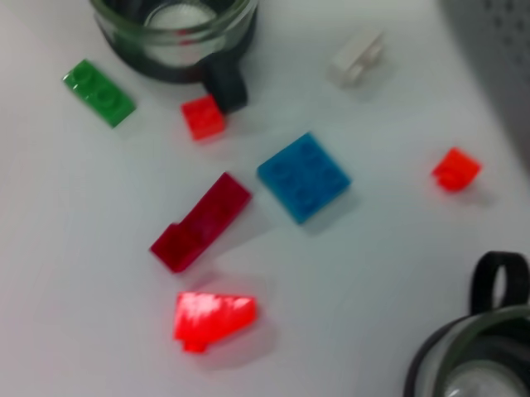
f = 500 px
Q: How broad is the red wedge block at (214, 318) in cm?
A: approximately 1.9 cm
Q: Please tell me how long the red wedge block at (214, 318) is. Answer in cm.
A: approximately 2.9 cm
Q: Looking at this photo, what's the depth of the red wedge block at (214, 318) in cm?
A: approximately 20.5 cm
